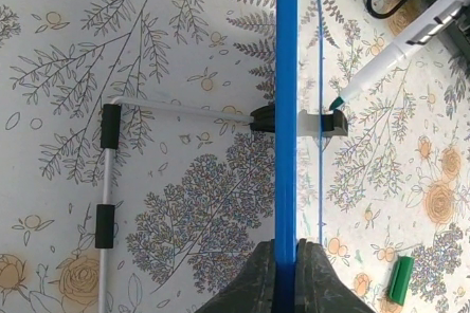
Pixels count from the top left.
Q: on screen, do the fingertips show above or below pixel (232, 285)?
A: above
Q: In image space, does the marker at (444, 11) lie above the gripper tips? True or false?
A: true
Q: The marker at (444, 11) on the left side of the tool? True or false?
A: false
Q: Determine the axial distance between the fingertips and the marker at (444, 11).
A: 82 mm
